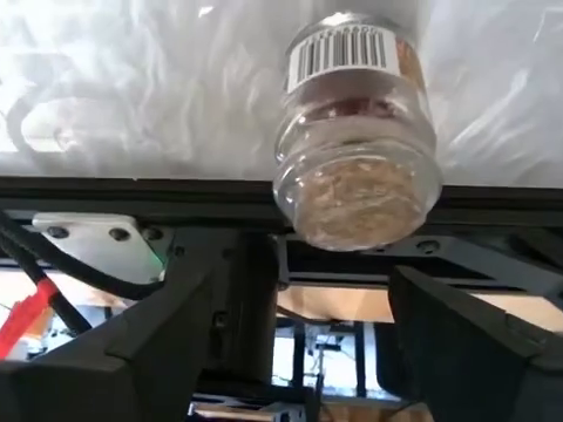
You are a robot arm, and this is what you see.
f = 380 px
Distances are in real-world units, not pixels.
* **Euclidean the spot at <160, 108>–the spot at <424, 73>:** 92 millimeters.
* **Euclidean the spot at <161, 61>–the spot at <555, 29>:** 118 millimeters.
* **Euclidean the spot at <106, 188>–the spot at <511, 28>:** 164 millimeters.
* **the spot at <551, 197> depth value:** 167 millimeters.
* **the spot at <555, 29> camera distance:** 111 millimeters.
* **the spot at <160, 108> depth estimate:** 140 millimeters.
